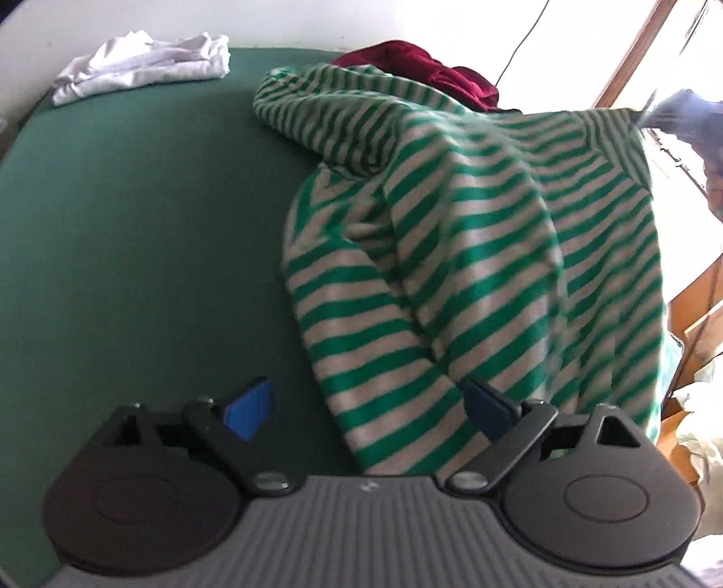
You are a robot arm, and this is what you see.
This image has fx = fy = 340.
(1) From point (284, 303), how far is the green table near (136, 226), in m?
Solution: About 0.120 meters
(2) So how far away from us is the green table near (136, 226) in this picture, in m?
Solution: About 0.181 meters
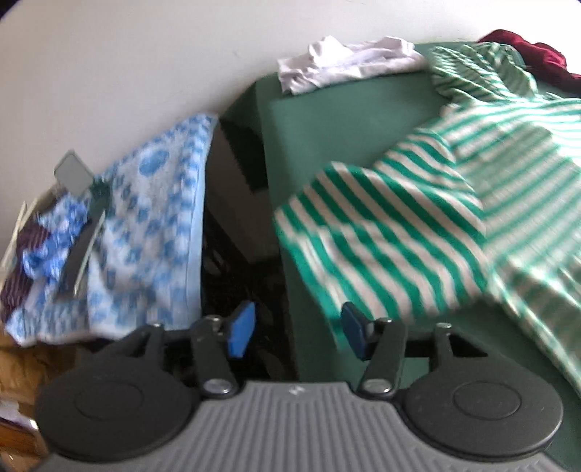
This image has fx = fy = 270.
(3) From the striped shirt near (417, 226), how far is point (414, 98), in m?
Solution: About 0.250 meters
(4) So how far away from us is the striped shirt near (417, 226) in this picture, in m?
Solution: About 0.194 meters
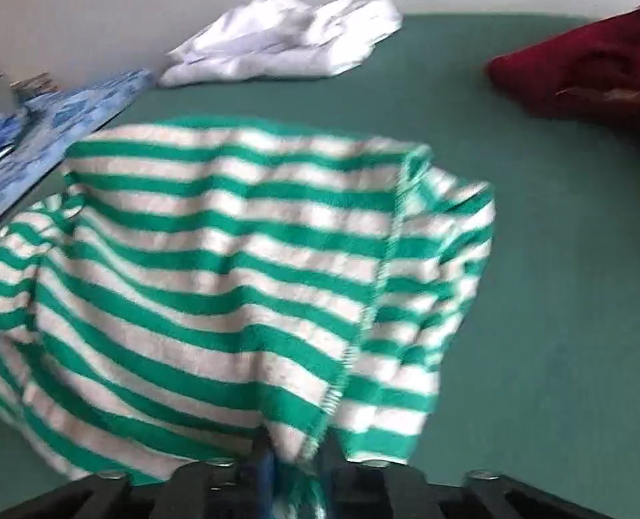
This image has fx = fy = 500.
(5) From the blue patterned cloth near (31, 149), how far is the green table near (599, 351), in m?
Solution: About 0.818 meters
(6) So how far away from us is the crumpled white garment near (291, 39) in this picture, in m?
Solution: About 0.492 meters
